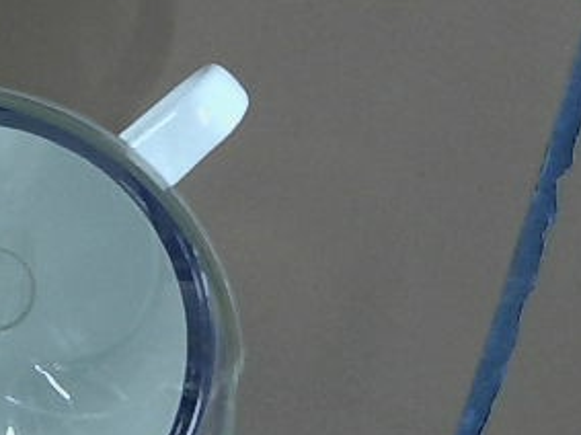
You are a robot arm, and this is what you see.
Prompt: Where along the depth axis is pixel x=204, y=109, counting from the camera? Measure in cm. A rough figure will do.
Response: 23 centimeters, roughly.

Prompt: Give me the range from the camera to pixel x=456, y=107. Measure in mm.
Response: Somewhere near 311 millimeters.

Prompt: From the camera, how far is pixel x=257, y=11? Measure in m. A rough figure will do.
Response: I'd say 0.29 meters.

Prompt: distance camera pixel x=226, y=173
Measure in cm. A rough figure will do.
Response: Estimated at 30 centimeters.

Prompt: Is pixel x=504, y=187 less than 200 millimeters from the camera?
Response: No

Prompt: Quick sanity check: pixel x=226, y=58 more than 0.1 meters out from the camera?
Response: Yes

